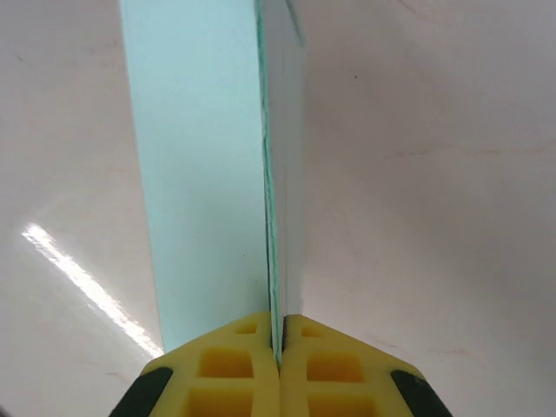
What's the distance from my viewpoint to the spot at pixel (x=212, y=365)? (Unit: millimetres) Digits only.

71

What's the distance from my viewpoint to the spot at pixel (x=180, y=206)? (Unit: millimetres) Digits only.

102

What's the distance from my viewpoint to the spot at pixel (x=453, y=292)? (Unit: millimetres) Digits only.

275

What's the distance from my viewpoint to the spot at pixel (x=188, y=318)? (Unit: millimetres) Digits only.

113

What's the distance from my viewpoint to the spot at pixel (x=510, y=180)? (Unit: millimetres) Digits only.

282

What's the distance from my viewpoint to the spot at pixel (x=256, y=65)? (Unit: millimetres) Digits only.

84

